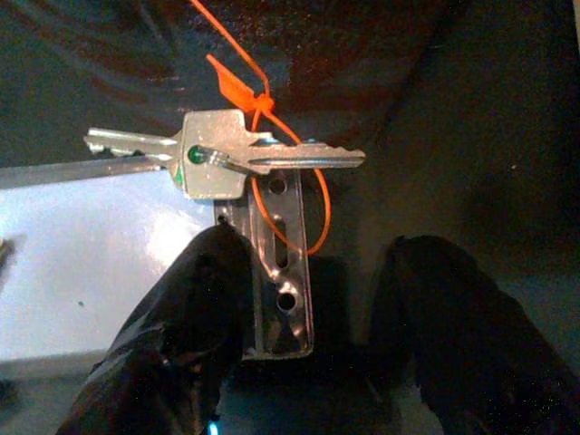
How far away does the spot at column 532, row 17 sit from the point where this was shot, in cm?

11.7 centimetres.

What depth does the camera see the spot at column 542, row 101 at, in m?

0.112 metres.

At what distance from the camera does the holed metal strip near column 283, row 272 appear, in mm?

99 millimetres.

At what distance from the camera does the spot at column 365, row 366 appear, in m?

0.101 metres.

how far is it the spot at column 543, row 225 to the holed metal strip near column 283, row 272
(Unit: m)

0.076 metres.

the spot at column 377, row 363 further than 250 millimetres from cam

No.

